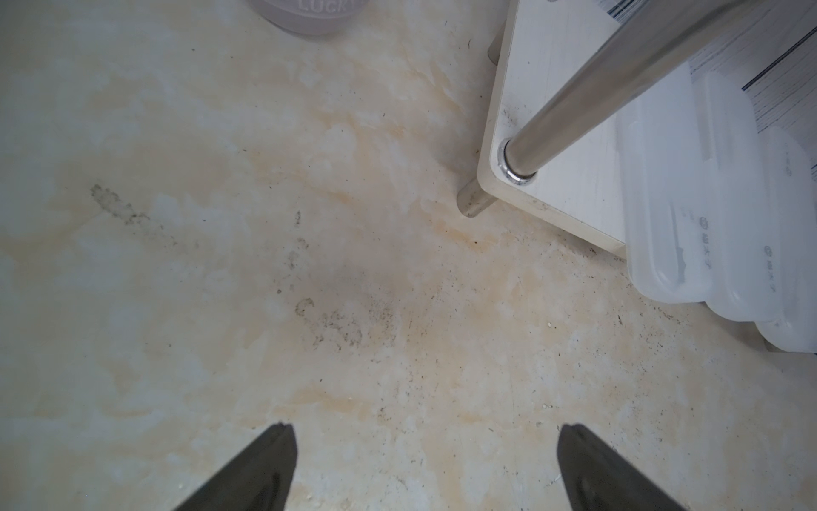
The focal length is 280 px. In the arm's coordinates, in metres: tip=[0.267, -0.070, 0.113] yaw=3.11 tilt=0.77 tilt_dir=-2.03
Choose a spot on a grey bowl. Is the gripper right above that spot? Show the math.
Grey bowl: at (290, 16)
Spot straight below the gripper: (361, 386)
Offset right in the picture ≈ -0.059 m
Offset up in the picture ≈ 0.213 m
Picture right, in the arm's axes = (cos(yaw), sin(yaw)) = (cos(3.11), sin(3.11)) = (-1.000, 0.032)
Picture up, in the arm's axes = (-sin(yaw), cos(yaw)) = (-0.032, -1.000)
Move = offset right * picture right + offset up * picture up = -0.059 * (-1.000, 0.032) + 0.213 * (-0.032, -1.000) = (0.052, -0.215) m
Target = tip + move = (0.267, -0.070) + (0.052, -0.215) = (0.319, -0.285) m
Length of the move = sqrt(0.052^2 + (-0.215)^2) = 0.221 m
Lined up (within 0.02 m)? 0.221 >= 0.02, so no
